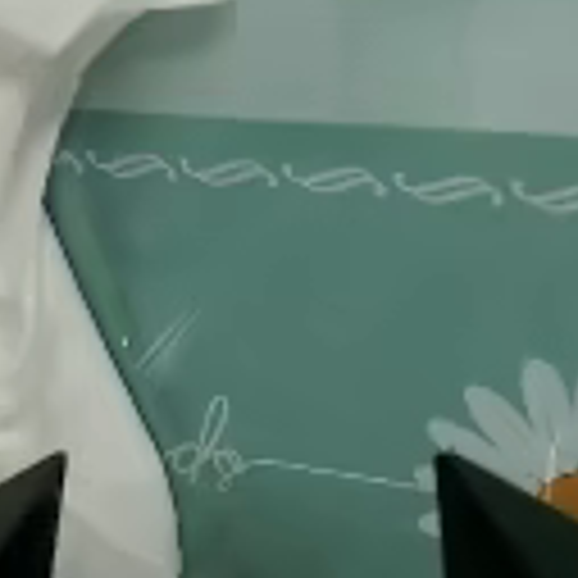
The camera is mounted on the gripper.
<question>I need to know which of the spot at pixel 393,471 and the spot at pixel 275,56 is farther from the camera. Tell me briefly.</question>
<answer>The spot at pixel 393,471 is deeper.</answer>
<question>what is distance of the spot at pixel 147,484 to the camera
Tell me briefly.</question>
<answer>About 416mm from the camera.</answer>
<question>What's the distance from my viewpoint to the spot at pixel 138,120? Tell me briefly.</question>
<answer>343mm from the camera.</answer>
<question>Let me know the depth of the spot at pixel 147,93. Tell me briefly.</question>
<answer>Estimated at 337mm.</answer>
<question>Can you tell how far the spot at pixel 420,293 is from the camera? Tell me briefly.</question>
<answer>339mm from the camera.</answer>
